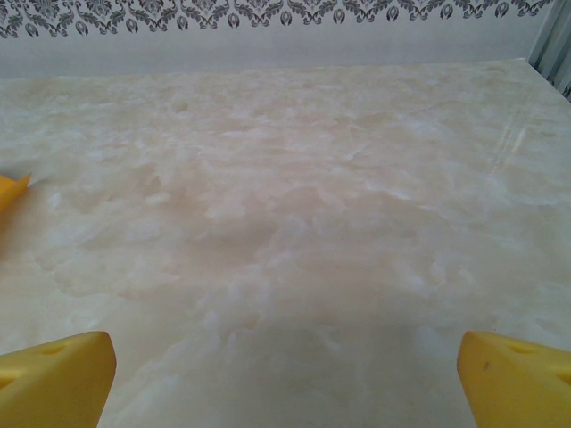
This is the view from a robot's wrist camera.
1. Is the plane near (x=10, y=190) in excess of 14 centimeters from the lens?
yes
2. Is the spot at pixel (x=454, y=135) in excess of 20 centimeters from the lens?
yes
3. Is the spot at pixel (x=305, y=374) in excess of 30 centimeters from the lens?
no
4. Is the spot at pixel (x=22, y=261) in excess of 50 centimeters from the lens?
no
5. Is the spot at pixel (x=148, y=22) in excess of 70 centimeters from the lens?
no
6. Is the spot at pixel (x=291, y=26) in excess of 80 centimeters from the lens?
no
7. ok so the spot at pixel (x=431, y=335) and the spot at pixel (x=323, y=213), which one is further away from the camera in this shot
the spot at pixel (x=323, y=213)
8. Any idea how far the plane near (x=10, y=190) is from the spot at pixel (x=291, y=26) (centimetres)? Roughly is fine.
32 centimeters
